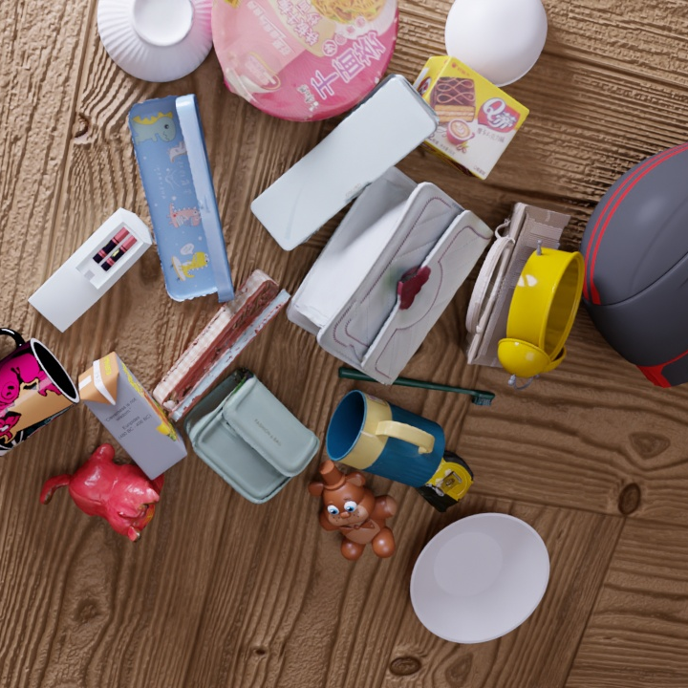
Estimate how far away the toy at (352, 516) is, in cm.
99.4
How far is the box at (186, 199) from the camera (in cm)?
88.0
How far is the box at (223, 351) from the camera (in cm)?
93.9
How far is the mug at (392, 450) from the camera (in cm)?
96.1
